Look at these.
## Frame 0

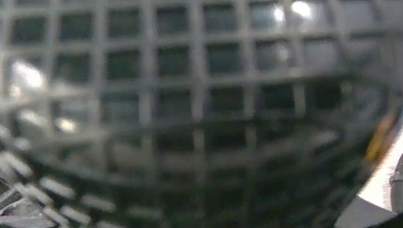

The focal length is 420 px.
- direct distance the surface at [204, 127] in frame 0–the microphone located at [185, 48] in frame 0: 9 millimeters
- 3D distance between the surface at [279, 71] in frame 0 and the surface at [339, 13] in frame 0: 10 millimeters
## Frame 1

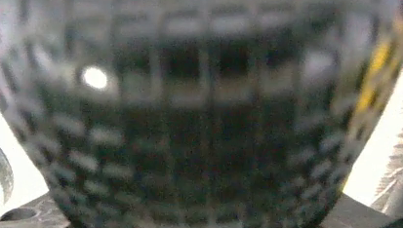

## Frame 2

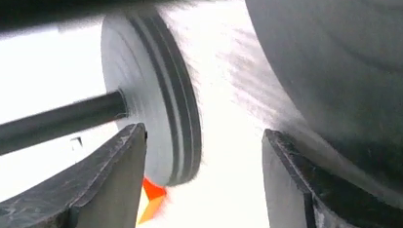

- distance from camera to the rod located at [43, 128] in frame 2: 219 millimeters
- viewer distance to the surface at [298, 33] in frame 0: 45 millimeters
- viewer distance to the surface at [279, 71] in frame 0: 45 millimeters
